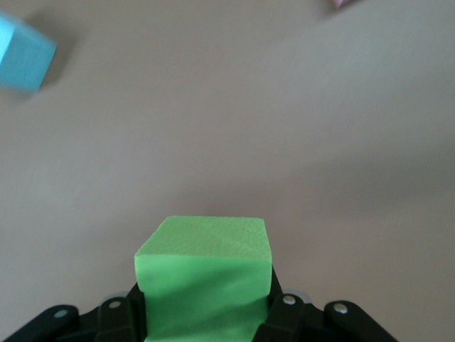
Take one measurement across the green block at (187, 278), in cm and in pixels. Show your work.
Real size ≈ 6.0 cm
Endpoints: (137, 278), (270, 278)
Size in pixels = 270 - 137 = 133 px
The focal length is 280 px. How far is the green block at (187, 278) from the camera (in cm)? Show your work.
Depth = focal length · real size / size in pixels = 280 · 6.0 / 133 = 12.6 cm
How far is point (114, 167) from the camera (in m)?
0.347
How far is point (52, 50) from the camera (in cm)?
32.9
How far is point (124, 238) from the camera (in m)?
0.360
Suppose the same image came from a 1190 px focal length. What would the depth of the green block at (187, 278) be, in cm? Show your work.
Depth = focal length · real size / size in pixels = 1190 · 6.0 / 133 = 53.7 cm
